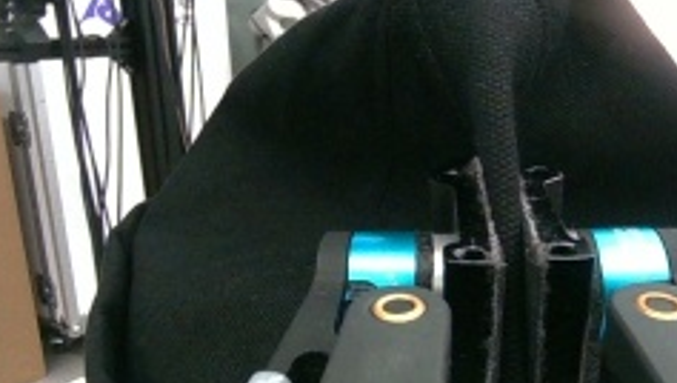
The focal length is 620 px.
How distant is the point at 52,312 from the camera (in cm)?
204.1

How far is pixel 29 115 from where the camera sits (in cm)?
188.0

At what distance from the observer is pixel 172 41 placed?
53.98 inches

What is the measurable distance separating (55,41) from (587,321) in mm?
1319

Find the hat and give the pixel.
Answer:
(392, 172)

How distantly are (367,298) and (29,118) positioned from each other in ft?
6.61

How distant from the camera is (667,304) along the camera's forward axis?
0.07 m

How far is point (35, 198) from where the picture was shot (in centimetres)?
195.0

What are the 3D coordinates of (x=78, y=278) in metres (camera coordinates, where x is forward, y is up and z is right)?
(1.981, -0.260, -0.765)

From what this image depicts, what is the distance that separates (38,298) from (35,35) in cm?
110.2

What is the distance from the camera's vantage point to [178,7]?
1.75 meters

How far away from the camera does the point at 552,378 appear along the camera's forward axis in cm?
8.5

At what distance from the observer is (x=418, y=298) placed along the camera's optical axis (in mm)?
73

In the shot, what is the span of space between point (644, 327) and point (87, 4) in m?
2.10

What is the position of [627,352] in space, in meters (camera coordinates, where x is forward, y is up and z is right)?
(0.064, -0.018, 0.031)
